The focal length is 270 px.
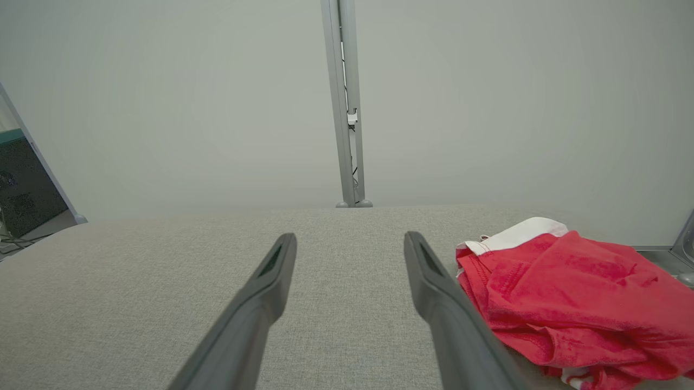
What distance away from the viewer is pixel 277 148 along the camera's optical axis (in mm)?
760

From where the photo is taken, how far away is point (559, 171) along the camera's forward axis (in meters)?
0.70

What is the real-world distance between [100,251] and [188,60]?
19.91 inches

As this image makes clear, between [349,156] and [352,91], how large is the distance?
6.70 inches

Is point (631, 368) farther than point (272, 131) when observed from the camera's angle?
No

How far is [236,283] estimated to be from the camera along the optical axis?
33.2 cm

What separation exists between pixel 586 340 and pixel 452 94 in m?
0.62

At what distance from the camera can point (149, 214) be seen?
2.986 feet

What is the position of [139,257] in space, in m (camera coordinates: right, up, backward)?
(-0.329, -0.067, -0.418)

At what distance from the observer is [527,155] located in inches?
27.34

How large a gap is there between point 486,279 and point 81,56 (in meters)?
1.06

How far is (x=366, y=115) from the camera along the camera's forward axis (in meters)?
0.70

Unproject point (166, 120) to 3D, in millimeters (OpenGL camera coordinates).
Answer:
(-509, 267, -749)

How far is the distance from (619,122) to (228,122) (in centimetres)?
100.2

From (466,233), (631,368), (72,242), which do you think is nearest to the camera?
(631,368)

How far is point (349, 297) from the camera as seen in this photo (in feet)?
0.97

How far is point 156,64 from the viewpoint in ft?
2.23

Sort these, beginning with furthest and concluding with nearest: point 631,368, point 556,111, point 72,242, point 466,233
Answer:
point 556,111
point 72,242
point 466,233
point 631,368

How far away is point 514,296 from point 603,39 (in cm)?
71.2

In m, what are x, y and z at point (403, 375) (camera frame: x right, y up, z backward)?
(0.047, -0.133, -0.219)

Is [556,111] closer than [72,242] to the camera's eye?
No

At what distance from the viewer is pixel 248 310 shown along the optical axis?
7.2 centimetres

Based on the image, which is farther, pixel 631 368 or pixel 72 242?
pixel 72 242
